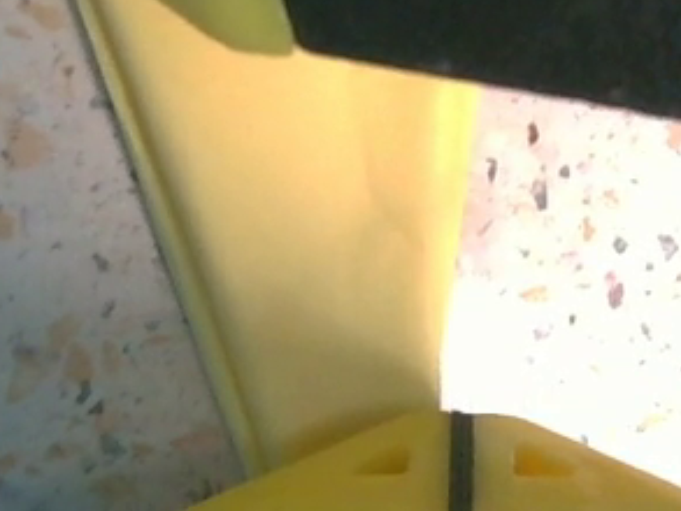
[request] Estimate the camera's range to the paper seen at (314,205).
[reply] 3.5 inches
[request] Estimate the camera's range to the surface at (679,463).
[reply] 4.5 inches
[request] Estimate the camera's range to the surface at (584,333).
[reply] 4.2 inches
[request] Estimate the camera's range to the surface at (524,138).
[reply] 3.9 inches
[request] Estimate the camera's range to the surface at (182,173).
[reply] 3.2 inches
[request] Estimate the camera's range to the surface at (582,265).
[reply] 4.1 inches
